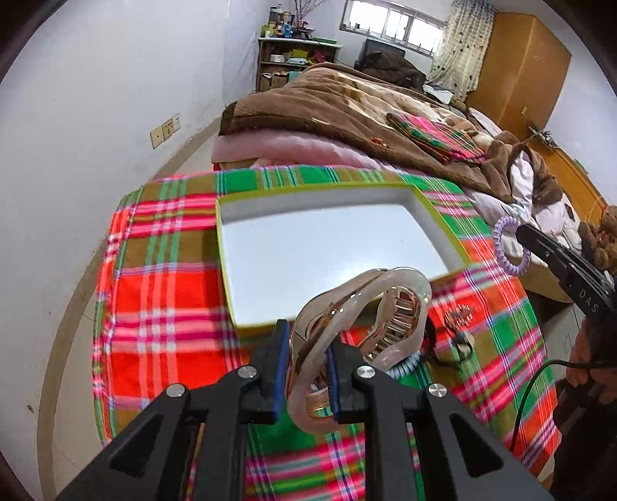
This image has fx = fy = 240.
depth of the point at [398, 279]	0.102 metres
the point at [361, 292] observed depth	0.098 metres
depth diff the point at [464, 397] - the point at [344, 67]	-1.051 metres
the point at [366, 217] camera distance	0.298 metres
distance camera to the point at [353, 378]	0.076 metres
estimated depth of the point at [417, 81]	1.581 metres
